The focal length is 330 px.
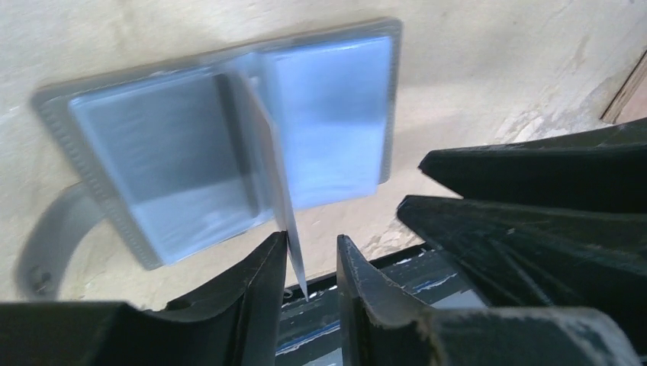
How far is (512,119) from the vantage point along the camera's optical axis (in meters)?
0.28

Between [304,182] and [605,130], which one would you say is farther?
[304,182]

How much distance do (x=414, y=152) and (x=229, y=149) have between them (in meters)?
0.14

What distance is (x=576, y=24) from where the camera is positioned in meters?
0.25

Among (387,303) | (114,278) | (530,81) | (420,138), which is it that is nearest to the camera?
(387,303)

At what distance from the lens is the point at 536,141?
0.440 ft

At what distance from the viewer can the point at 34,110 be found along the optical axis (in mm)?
117

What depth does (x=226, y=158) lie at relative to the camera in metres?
0.17

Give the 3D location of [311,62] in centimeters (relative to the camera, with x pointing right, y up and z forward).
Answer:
(-0.8, 5.7, 15.1)

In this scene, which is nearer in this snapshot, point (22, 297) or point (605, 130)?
point (605, 130)

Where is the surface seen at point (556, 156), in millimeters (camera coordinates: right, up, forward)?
(87, 11, 124)

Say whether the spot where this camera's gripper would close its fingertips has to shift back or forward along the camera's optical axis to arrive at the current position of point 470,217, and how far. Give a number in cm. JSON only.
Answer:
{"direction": "back", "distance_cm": 3.0}

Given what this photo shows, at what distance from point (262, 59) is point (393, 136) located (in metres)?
0.11

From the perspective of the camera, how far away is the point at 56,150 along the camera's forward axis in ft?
0.42

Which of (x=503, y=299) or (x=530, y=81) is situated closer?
(x=503, y=299)

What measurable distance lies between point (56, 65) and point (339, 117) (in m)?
0.12

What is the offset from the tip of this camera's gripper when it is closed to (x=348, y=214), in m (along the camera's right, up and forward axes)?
(0.023, 0.003, 0.098)

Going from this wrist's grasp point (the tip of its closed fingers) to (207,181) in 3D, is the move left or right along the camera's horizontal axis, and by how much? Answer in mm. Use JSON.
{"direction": "left", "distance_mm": 54}

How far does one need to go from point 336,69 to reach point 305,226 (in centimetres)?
11.1

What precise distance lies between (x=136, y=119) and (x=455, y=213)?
13.3 centimetres

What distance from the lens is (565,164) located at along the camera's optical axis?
12.4cm

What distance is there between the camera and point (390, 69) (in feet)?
0.59

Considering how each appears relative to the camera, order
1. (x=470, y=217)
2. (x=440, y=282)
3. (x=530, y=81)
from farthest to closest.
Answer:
(x=440, y=282)
(x=530, y=81)
(x=470, y=217)

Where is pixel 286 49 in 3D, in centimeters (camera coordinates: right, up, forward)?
(-1.9, 6.2, 14.8)

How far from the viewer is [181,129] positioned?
147mm

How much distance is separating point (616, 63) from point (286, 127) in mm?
356

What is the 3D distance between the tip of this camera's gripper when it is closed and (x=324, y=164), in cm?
5.6
